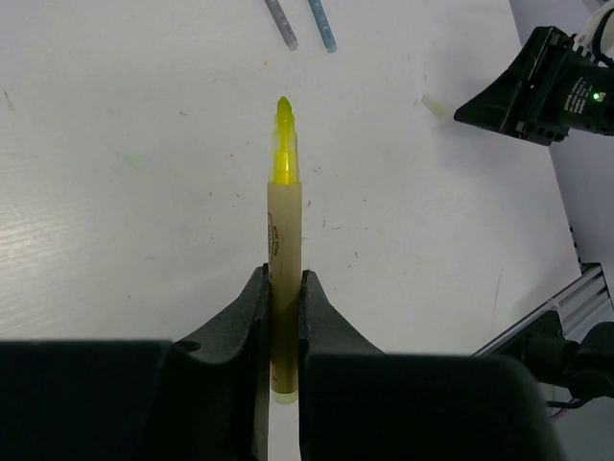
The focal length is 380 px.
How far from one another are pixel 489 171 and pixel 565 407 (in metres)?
0.35

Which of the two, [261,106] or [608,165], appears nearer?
[261,106]

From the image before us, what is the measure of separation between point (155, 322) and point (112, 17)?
0.851 feet

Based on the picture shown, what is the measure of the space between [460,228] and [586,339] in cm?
19.9

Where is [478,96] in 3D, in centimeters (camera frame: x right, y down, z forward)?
(19.5, -15.4, 42.0)

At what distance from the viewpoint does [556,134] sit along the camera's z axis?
1.305ft

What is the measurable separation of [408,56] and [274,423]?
513mm

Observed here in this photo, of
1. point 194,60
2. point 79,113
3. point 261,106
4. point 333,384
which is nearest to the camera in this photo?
point 333,384

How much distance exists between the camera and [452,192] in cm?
50.9

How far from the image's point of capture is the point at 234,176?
35.6 cm

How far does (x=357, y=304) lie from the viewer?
0.41m

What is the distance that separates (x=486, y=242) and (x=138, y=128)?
0.47m

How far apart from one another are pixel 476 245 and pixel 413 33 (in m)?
0.30

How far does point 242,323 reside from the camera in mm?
91

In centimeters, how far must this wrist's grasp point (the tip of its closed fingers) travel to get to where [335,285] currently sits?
25.5

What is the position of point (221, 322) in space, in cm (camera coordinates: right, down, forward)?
(-2.1, 2.2, 9.2)

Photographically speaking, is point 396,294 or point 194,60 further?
point 396,294

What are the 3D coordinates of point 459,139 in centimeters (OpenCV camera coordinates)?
(21.7, -13.2, 52.8)

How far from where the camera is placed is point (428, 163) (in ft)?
1.61

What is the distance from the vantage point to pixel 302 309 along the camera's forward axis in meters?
0.10

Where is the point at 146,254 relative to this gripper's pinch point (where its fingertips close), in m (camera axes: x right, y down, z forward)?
(-0.126, 0.000, 0.161)

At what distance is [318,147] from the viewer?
16.01 inches

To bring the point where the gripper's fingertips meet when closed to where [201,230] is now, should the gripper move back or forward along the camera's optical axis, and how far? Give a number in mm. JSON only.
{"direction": "forward", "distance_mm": 185}

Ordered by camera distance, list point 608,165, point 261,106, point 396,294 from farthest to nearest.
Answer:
point 608,165, point 396,294, point 261,106

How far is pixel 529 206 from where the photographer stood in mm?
599

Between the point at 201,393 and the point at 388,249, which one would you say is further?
the point at 388,249

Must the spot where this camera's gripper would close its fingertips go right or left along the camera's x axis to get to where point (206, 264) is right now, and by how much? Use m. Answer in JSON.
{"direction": "left", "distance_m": 0.082}
